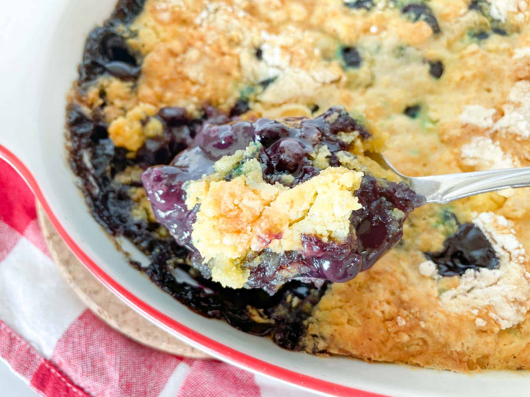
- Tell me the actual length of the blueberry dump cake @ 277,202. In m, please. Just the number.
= 0.079
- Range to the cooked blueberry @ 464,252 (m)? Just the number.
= 0.205
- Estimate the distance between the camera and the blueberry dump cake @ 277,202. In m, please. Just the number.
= 0.168
